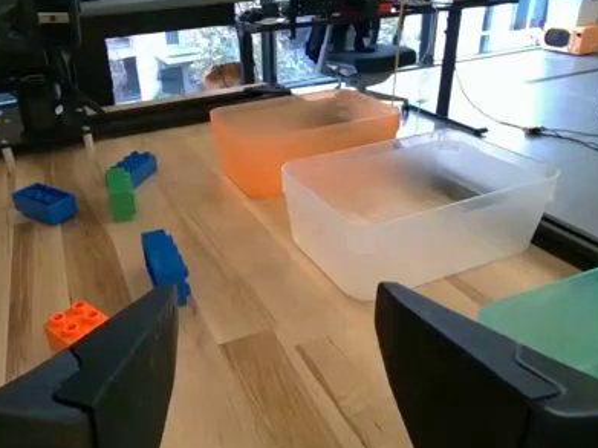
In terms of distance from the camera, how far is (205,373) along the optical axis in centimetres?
29.7

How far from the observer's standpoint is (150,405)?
82mm

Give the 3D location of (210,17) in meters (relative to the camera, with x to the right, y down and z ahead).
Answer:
(-0.201, -0.464, 1.091)

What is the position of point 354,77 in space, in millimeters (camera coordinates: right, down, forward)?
(333, -918, 3153)

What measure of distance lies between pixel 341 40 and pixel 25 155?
2702mm

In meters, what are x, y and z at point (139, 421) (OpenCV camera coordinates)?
(-0.026, 0.032, 0.077)

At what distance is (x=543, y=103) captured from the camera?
12.410 feet

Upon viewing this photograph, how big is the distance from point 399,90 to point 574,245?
3486 mm

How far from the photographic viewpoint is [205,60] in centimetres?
321.6

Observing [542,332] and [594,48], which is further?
[594,48]

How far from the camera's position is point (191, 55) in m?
3.195

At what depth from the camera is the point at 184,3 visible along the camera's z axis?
1.045 metres

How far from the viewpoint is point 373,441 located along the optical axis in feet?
0.863

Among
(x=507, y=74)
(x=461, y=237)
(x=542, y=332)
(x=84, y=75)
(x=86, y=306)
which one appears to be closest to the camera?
(x=542, y=332)

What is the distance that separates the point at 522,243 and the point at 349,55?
2.858m

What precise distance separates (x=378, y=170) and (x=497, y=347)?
1.307 feet

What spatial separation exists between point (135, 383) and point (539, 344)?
26.7 cm

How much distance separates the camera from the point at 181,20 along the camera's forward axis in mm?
1061

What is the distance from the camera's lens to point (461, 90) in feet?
13.473

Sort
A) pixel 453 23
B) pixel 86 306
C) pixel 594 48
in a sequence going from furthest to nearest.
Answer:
1. pixel 594 48
2. pixel 453 23
3. pixel 86 306

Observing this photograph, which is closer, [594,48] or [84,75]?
[84,75]

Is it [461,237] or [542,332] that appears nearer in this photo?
[542,332]

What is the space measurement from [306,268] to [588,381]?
331 millimetres
